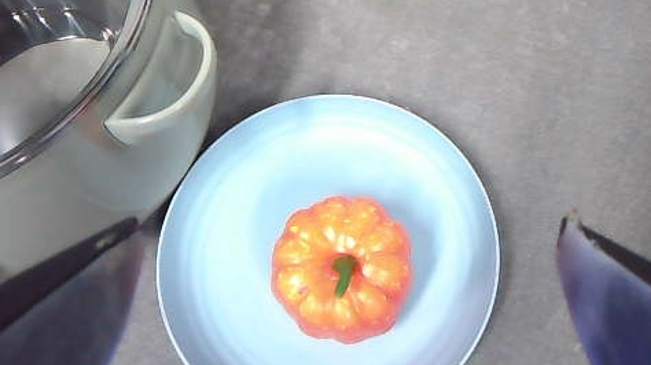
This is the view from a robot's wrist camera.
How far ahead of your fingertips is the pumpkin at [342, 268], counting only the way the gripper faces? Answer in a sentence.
For the fingertips to be even with the pumpkin at [342, 268], the arm must advance 156 mm.
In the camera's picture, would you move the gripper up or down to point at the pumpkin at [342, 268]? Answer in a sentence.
In this camera frame, the fingers aim at the pumpkin at [342, 268] once they move down.
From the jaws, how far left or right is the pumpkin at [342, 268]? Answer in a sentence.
The horizontal offset in the image from the tool tip to the pumpkin at [342, 268] is 4 mm left.
